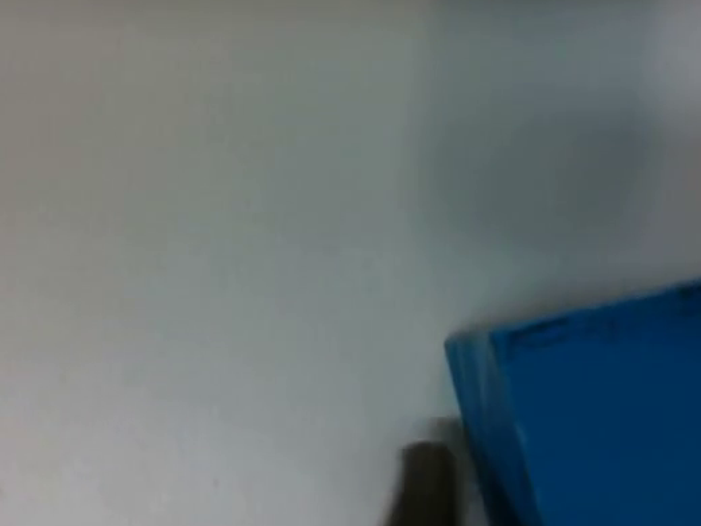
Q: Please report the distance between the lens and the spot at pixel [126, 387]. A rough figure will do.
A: 0.17 m
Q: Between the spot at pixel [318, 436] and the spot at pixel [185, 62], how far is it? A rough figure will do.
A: 0.08 m
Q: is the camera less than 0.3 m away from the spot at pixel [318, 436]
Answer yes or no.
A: Yes
